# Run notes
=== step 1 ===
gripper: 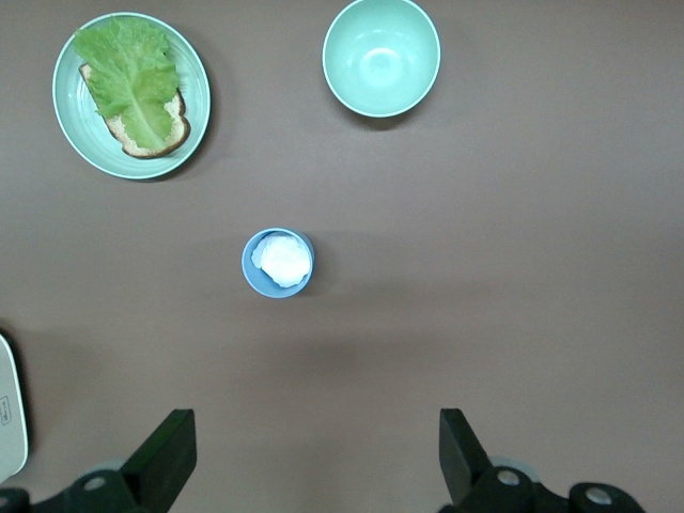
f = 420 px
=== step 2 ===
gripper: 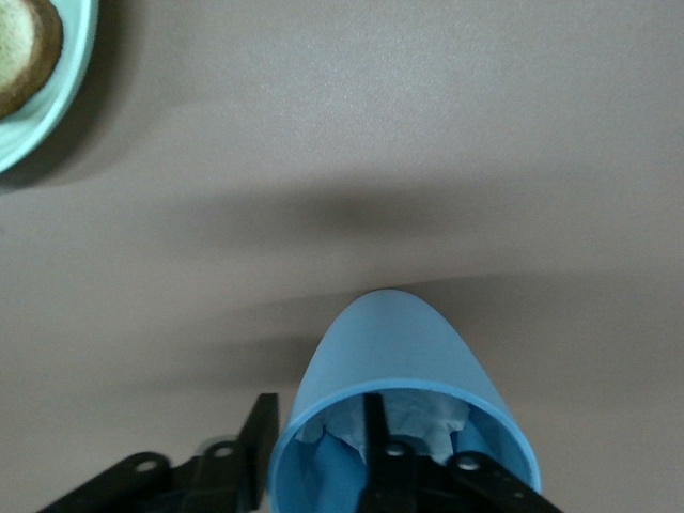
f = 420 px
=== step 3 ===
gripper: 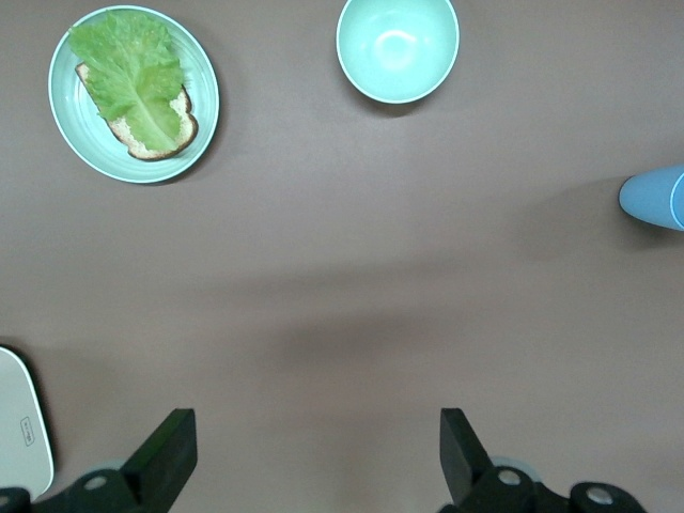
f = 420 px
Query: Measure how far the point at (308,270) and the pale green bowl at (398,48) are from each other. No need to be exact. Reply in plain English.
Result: Measured point to point, the point at (308,270) and the pale green bowl at (398,48) are 30 cm apart.
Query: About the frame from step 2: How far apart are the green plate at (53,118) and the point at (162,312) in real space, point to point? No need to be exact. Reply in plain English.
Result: Measured in 3D, the distance from the green plate at (53,118) to the point at (162,312) is 10 cm.
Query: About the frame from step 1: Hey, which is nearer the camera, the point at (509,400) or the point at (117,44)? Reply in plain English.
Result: Looking at the point at (509,400) and the point at (117,44), what sits nearer the lens is the point at (117,44).
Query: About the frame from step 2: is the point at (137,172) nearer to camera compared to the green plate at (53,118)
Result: No.
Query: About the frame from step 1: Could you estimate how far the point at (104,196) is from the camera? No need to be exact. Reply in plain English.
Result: The point at (104,196) lies at roughly 56 cm from the camera.
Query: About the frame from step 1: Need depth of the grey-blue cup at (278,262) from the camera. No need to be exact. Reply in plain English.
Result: In camera coordinates, the grey-blue cup at (278,262) has a depth of 53 cm.
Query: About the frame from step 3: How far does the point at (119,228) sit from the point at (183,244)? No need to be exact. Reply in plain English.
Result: Going straight from the point at (183,244) to the point at (119,228) covers 9 cm.
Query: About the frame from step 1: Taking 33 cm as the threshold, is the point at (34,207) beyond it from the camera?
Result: Yes.
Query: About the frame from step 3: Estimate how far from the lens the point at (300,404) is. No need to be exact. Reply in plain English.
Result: The z-distance from the camera to the point at (300,404) is 59 cm.
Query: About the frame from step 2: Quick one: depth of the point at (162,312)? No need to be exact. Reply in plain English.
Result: Relative to the camera, the point at (162,312) sits at a depth of 22 cm.
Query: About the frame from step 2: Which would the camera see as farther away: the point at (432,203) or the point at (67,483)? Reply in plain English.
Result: Comparing the point at (67,483) and the point at (432,203), the more distant object is the point at (67,483).
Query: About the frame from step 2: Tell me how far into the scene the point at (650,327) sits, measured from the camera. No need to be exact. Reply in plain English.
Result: The camera is separated from the point at (650,327) by 21 cm.
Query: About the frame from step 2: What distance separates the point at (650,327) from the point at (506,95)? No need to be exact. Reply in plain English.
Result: The direct distance between the point at (650,327) and the point at (506,95) works out to 14 cm.
